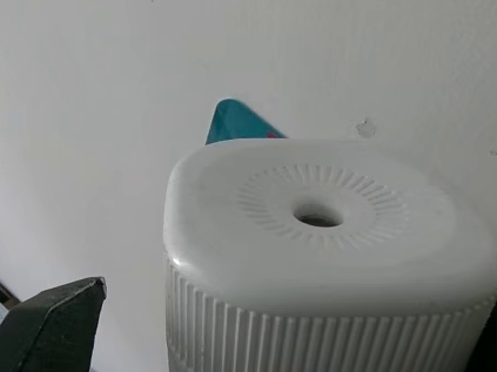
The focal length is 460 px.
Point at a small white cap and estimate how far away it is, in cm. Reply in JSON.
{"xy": [336, 279], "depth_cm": 6.3}
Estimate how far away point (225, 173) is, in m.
0.086
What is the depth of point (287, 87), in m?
0.192
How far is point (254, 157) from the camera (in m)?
0.092
